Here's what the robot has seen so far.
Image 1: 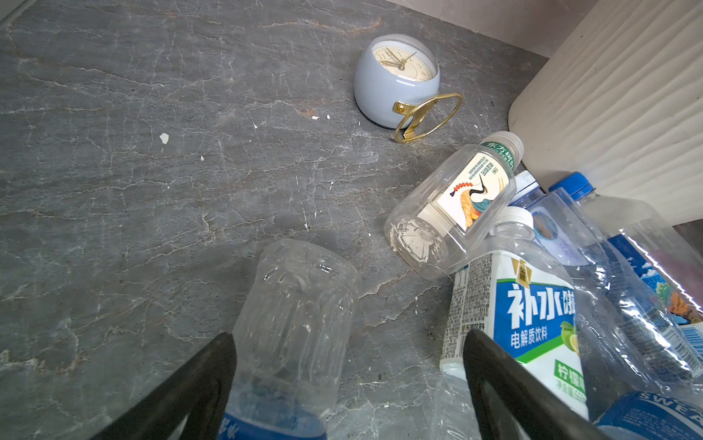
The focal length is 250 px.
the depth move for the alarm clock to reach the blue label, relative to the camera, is closer
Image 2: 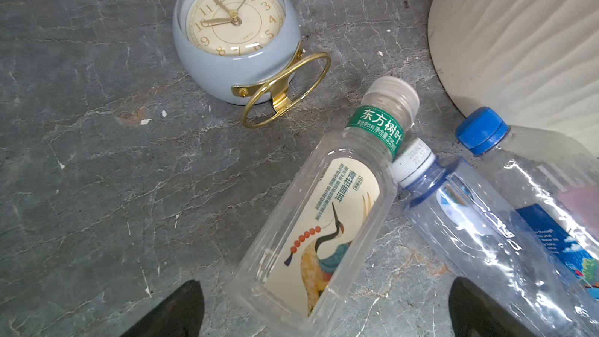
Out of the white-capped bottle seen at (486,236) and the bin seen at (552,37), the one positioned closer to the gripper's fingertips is the white-capped bottle.
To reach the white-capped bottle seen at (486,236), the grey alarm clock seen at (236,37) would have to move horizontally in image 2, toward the right.
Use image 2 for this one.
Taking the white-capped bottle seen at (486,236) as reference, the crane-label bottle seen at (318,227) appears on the left side in the photo.
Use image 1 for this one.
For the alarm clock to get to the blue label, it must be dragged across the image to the right.
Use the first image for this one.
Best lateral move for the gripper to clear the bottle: left.
